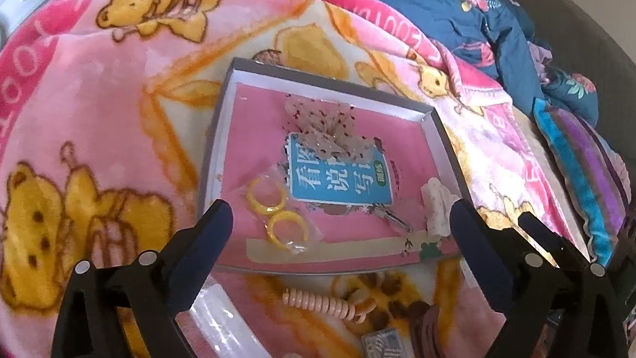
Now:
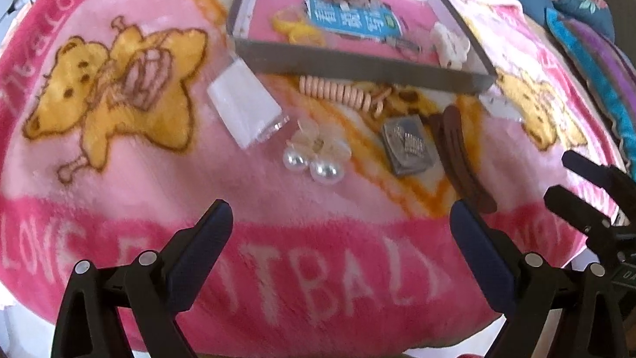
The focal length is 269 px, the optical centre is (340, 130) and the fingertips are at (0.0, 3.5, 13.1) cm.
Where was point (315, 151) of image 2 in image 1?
out of view
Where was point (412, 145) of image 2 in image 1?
out of view
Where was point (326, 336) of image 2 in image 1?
out of view
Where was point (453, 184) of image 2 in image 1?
out of view
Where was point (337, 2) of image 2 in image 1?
[324, 151]
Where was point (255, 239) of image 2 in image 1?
out of view
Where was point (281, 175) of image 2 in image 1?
out of view
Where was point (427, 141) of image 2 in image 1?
[403, 344]
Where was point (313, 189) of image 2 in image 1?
out of view
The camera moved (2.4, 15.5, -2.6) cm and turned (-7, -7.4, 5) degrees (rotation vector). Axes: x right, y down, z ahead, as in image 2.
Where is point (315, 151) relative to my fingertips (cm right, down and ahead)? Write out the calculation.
In image 1: out of view, so can't triangulate
Depth by eye ≈ 18.1 cm
Right of the camera = (x - centre x) * depth / focal length = (315 - 340) * 18.1 / 269 = -1.7 cm
Down from the camera = (y - centre y) * depth / focal length = (151 - 130) * 18.1 / 269 = 1.4 cm
Offset = (right, down, depth) - fingertips = (-1.7, 1.4, 18.1) - (0.0, 3.5, 13.1) = (-1.7, -2.1, 5.0) cm
If I closed now, would that point be between the fingertips? no
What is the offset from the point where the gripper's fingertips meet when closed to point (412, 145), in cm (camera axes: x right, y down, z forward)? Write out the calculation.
In image 1: out of view, so can't triangulate
Depth by eye ≈ 20.4 cm
Right of the camera ≈ 5.7 cm
Down from the camera ≈ 1.2 cm
Offset = (right, down, depth) - fingertips = (5.7, 1.2, 20.4) - (0.0, 3.5, 13.1) = (5.7, -2.3, 7.3) cm
If I closed now, would that point be between the fingertips? no
